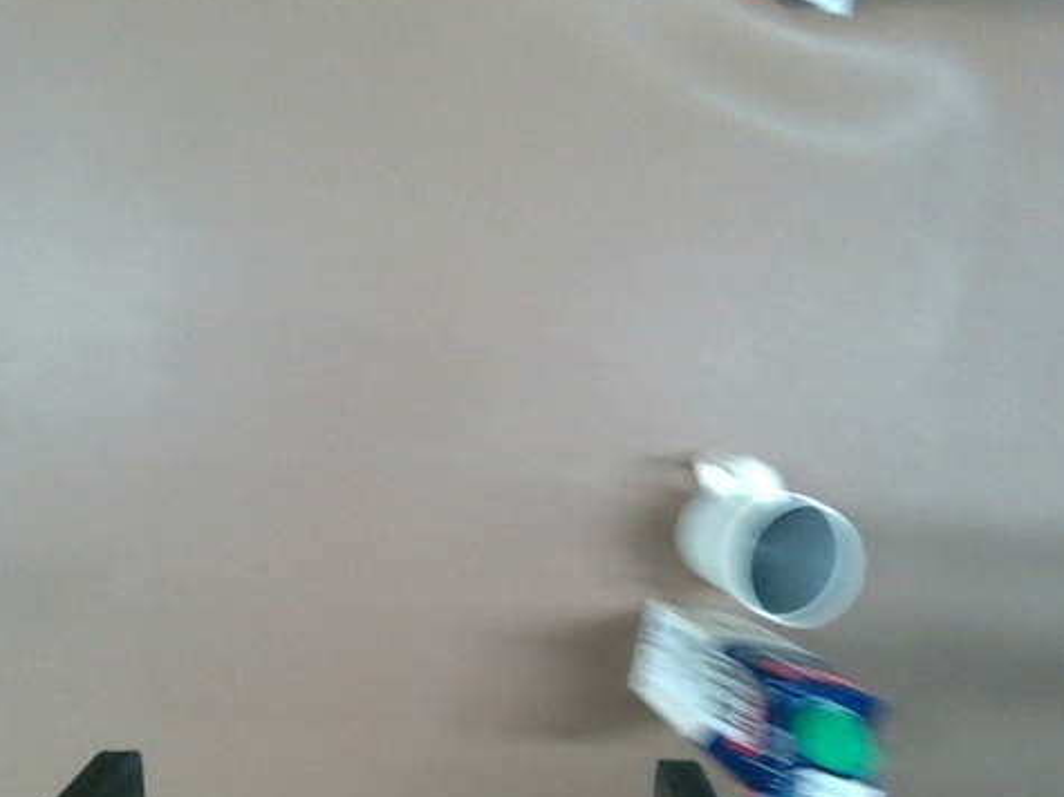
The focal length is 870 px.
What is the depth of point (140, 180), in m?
0.589
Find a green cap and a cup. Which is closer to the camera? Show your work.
Green cap: at (834, 739), depth ~ 45.7 cm
Cup: at (769, 542), depth ~ 64.3 cm
Depths: 45.7 < 64.3
Closer: green cap
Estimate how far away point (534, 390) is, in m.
0.628
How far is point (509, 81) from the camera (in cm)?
60.7
